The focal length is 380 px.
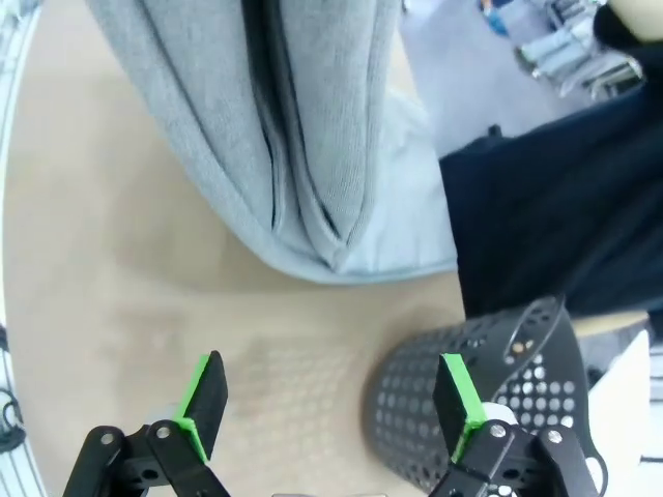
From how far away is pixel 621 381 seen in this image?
0.867 m

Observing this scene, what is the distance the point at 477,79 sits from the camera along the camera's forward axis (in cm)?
214.9

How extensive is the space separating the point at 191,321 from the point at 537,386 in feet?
1.398

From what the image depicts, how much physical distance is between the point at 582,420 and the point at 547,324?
0.229 meters

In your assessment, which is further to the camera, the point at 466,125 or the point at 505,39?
the point at 505,39

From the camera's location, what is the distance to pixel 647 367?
1054 millimetres

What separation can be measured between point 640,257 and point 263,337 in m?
0.474

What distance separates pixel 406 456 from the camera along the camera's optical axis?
33.9 cm

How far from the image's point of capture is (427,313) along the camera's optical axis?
51.0cm

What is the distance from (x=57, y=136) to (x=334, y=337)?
1.279 feet

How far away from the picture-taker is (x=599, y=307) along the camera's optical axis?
1.430 feet

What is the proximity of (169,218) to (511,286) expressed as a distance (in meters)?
0.457

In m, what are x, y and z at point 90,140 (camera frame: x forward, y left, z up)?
(0.331, 0.259, 0.127)

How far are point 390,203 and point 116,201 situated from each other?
0.341 m

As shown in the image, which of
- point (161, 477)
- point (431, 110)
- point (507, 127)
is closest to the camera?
point (161, 477)

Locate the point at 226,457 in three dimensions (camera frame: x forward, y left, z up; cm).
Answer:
(34.8, 11.2, -20.7)

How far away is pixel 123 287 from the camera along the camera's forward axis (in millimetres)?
331

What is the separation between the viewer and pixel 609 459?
0.800 meters

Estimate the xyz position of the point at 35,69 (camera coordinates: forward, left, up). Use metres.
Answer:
(0.300, 0.348, 0.222)

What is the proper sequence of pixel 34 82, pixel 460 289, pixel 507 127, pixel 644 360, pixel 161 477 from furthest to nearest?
pixel 507 127 → pixel 644 360 → pixel 460 289 → pixel 34 82 → pixel 161 477

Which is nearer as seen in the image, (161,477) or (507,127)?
(161,477)

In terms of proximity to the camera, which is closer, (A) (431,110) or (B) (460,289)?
(B) (460,289)

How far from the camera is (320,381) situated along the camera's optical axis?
416 millimetres
